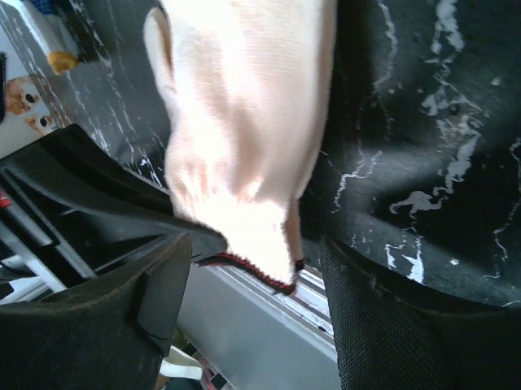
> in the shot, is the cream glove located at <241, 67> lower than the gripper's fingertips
no
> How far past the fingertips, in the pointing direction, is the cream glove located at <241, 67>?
~4.3 centimeters
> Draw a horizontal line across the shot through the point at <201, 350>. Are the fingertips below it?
no
